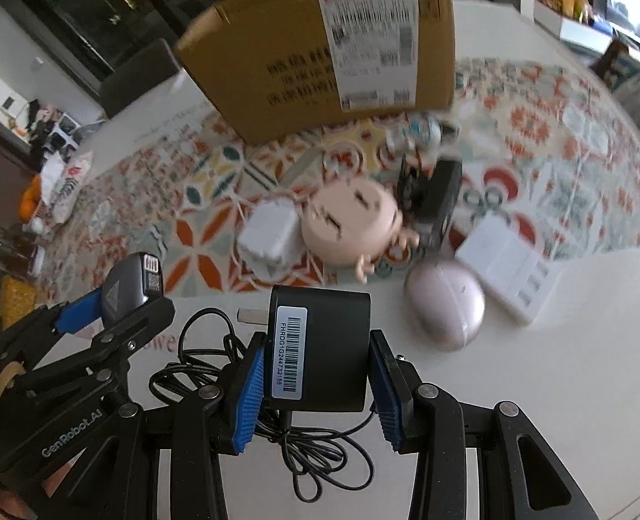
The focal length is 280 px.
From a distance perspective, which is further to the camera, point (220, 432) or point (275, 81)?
point (275, 81)

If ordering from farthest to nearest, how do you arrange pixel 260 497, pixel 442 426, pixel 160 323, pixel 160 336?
pixel 160 336 > pixel 260 497 > pixel 160 323 > pixel 442 426

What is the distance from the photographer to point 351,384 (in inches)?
3.96

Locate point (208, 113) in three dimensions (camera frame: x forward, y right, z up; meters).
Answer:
(0.362, -0.170, 0.226)

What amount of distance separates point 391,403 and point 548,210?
0.688 ft

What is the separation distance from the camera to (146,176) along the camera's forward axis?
0.354m

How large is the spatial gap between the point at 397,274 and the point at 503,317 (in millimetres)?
83

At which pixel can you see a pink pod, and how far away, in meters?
(444, 309), 0.150 meters

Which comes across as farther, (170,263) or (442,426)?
(170,263)

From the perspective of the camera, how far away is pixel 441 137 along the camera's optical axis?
220 millimetres

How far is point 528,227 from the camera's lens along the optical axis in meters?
0.173

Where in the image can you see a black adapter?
(317, 348)

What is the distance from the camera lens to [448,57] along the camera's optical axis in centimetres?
17.6

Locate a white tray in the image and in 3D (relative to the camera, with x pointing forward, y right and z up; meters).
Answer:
(508, 268), at (0.154, 0.124, -0.004)

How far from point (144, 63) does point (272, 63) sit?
671mm

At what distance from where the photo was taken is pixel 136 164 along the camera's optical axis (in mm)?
386

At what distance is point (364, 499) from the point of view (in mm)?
140

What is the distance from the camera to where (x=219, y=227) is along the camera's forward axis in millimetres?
261

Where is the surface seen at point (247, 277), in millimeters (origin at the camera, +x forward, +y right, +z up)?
(230, -61, -15)

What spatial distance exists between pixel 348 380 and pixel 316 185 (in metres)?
0.181
